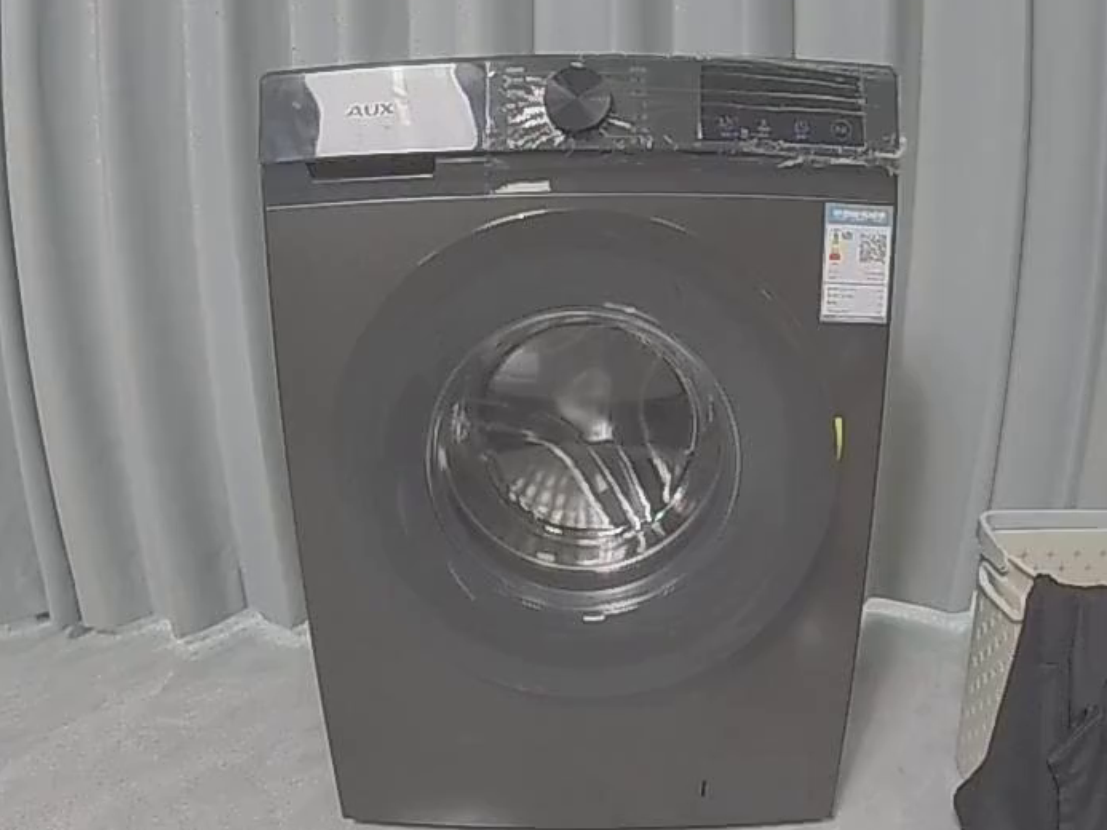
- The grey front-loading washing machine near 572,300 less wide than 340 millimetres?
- no
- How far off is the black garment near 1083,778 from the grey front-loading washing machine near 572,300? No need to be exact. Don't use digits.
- six hundred eighty-five millimetres
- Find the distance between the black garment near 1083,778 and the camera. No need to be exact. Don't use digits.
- seven hundred thirty-nine millimetres
